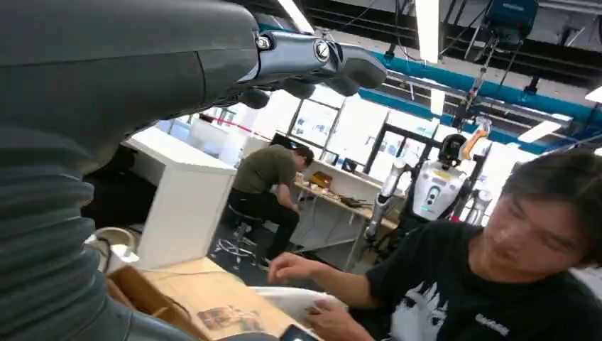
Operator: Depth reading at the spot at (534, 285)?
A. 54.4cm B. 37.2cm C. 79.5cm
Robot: A. 54.4cm
